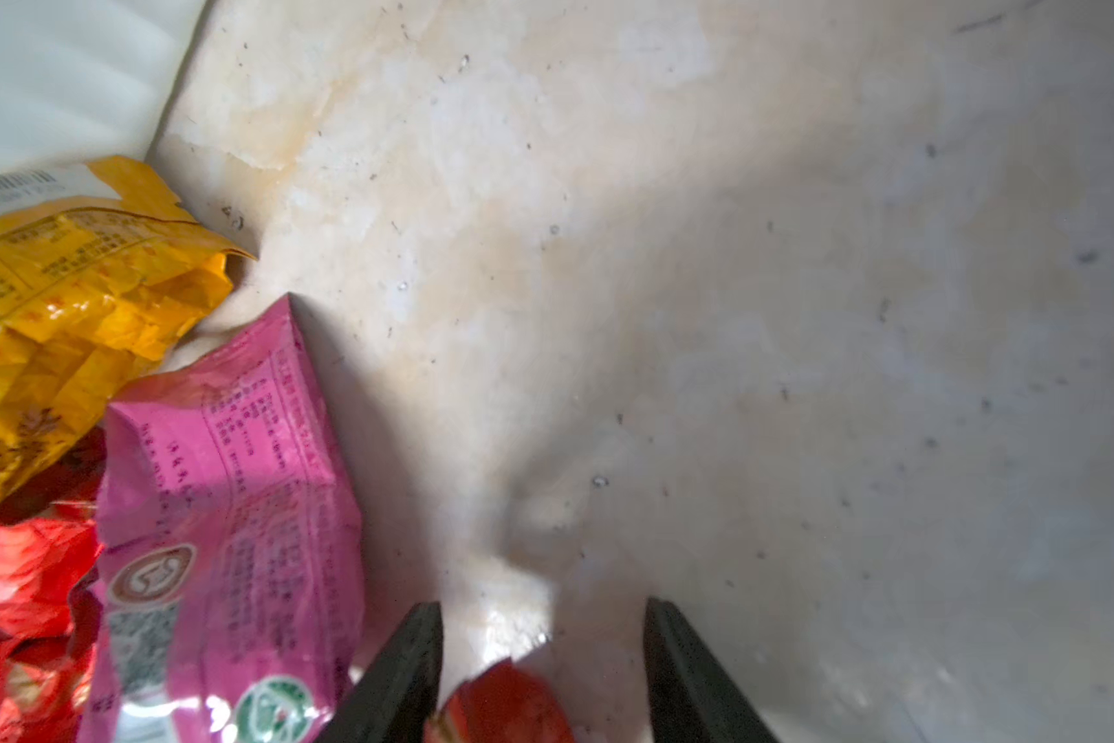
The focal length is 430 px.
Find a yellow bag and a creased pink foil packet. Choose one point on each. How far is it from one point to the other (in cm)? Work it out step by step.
Yellow bag: pixel (55, 270), depth ~ 10.7 cm
Creased pink foil packet: pixel (228, 589), depth ~ 9.8 cm
Difference across the image ~ 8.4 cm
Depth difference = 10.7 - 9.8 = 0.9 cm
Straight-line distance = sqrt(difference across the image**2 + depth difference**2) = sqrt(8.4**2 + 0.9**2) = 8.4 cm
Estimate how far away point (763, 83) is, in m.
0.088
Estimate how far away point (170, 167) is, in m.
0.148
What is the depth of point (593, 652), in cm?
10.5
